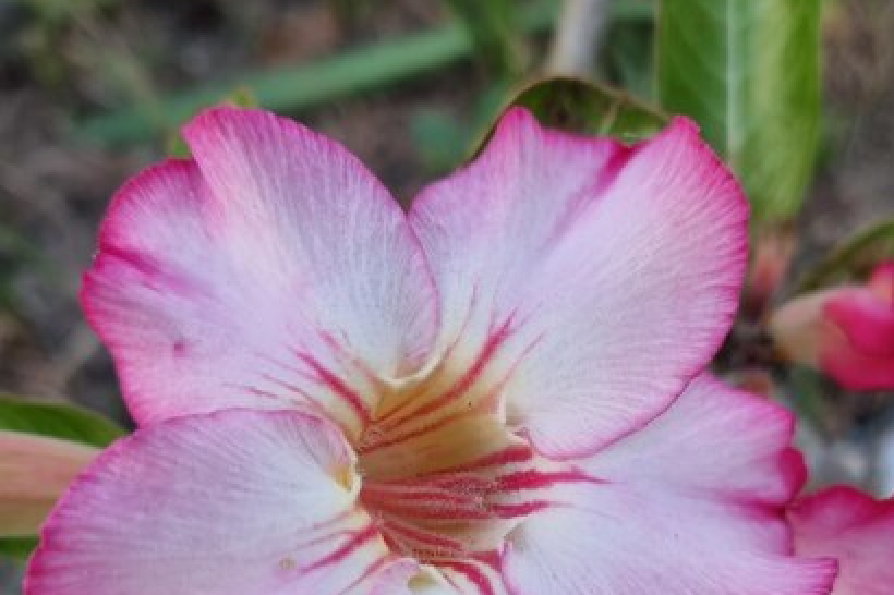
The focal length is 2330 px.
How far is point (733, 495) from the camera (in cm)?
20.3
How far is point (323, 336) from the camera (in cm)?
20.2
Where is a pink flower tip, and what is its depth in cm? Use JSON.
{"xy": [864, 334], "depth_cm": 21.8}
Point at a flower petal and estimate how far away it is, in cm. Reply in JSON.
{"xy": [210, 589], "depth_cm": 19.0}
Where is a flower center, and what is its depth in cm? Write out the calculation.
Location: (445, 469)
Edge pixels: (424, 380), (469, 556)
Apparent span = sqrt((469 - 424)^2 + (556 - 380)^2) = 182 px
True span ≈ 1.7 cm
Distance = focal length * true span / apparent span = 2330 * 1.7 / 182 = 21.8 cm
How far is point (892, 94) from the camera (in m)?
0.45
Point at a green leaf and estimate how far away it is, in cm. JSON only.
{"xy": [746, 46], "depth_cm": 24.9}
